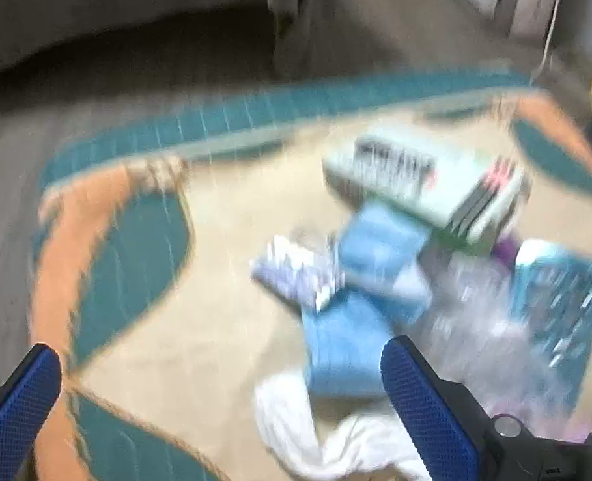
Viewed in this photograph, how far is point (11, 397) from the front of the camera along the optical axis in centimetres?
6.9

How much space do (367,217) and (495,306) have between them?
0.095m

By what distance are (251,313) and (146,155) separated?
0.507 feet

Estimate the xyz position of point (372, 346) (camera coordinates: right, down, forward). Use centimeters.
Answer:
(4.1, 5.4, 20.0)

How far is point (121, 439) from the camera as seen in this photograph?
19.2cm

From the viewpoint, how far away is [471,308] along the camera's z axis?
0.204 m

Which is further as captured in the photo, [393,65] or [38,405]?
[393,65]

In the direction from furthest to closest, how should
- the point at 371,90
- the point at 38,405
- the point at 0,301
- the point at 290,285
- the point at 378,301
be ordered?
the point at 0,301 → the point at 371,90 → the point at 290,285 → the point at 378,301 → the point at 38,405

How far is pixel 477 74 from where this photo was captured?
0.366 metres

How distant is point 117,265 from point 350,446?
18.8 cm

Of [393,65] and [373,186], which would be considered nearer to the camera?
[373,186]

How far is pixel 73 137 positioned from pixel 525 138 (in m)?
0.713

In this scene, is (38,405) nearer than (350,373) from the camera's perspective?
Yes

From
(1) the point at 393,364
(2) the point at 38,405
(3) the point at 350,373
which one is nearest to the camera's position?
(2) the point at 38,405

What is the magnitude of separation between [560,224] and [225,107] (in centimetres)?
30.1

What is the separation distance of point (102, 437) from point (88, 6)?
0.732m

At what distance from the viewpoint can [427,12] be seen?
3.101 feet

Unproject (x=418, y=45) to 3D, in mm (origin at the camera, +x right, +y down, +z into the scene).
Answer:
(305, -448, 836)

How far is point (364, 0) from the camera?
96.2cm

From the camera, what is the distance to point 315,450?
0.185 meters

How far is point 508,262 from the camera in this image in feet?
0.767

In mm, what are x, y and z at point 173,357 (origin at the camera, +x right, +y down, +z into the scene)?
(-71, 70, 224)

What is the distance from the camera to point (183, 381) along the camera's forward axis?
0.709 ft
